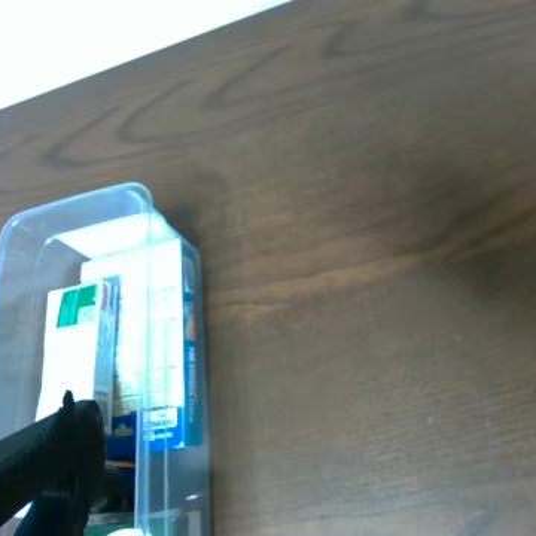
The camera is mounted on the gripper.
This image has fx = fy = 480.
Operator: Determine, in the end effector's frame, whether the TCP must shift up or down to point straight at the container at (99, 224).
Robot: down
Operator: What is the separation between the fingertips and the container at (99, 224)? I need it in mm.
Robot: 364
